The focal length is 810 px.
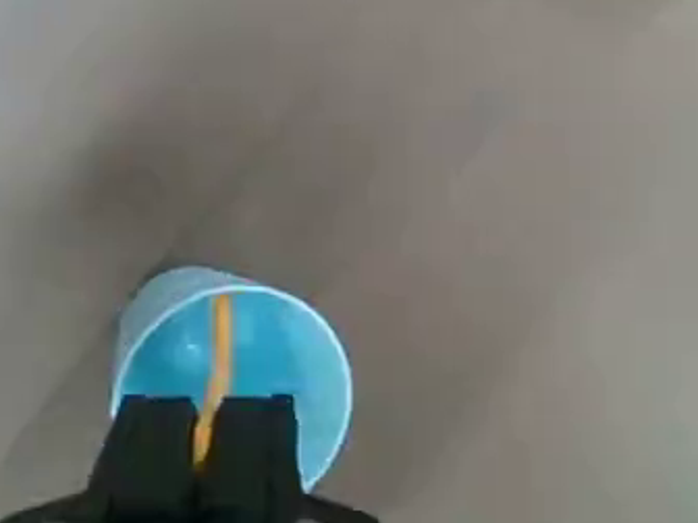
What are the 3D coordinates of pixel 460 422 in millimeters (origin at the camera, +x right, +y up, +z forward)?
(50, -74, 389)

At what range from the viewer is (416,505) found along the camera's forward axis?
1.293 feet

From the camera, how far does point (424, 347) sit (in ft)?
1.215

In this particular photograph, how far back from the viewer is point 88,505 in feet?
0.351

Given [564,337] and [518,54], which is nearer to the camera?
[518,54]

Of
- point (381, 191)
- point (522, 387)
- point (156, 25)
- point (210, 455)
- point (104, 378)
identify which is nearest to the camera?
point (210, 455)

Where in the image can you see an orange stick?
(223, 353)

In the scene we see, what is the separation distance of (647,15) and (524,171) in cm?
8.9

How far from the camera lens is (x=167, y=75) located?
29.4 cm

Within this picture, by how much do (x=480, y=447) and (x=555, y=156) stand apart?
0.463ft

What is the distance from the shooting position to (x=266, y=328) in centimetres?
31.6

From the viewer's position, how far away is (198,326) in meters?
0.321

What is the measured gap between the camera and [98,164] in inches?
11.58

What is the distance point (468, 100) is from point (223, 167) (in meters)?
0.109

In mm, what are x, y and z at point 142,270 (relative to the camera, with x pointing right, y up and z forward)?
(-82, -4, 312)

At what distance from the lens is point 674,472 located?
449 millimetres

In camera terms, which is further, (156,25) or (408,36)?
(408,36)

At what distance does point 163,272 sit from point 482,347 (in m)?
0.154
